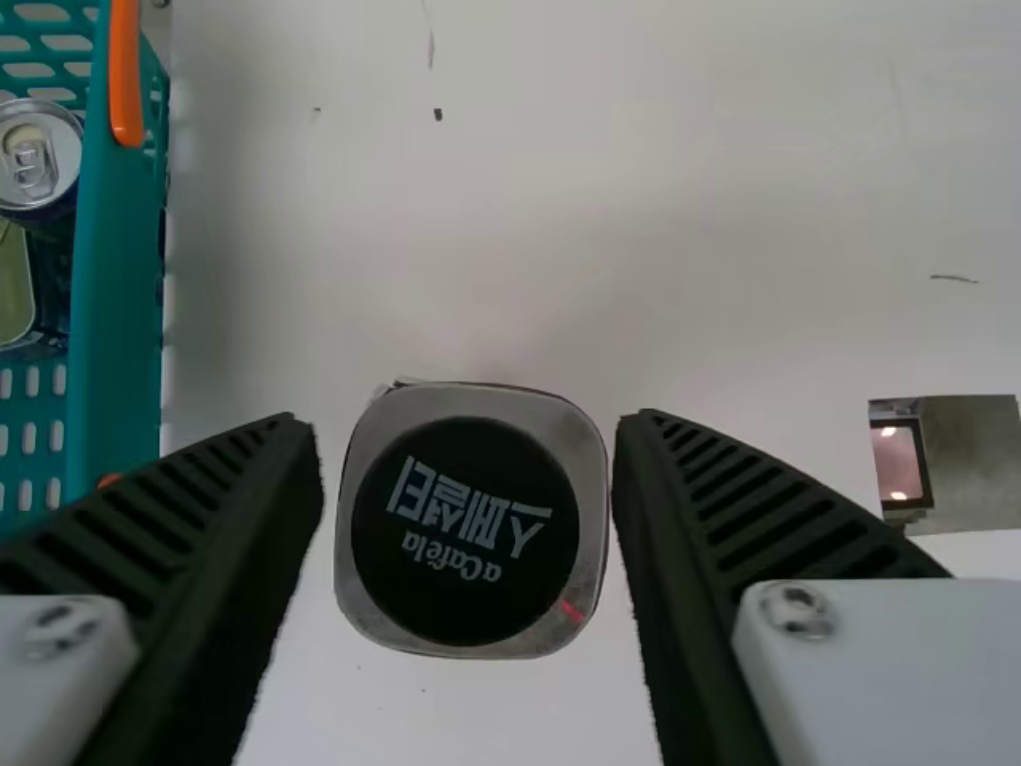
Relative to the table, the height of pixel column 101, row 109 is 6.7 centimetres.
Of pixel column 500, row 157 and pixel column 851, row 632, pixel column 851, row 632 is higher.
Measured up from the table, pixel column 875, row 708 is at 21.7 centimetres.
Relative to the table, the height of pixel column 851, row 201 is 0.0 centimetres.
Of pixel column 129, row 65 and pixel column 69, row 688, pixel column 129, row 65 is lower.
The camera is 27.7 centimetres above the table.
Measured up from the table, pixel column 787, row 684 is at 21.5 centimetres.
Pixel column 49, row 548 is 19.0 centimetres above the table.
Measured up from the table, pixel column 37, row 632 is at 20.8 centimetres.
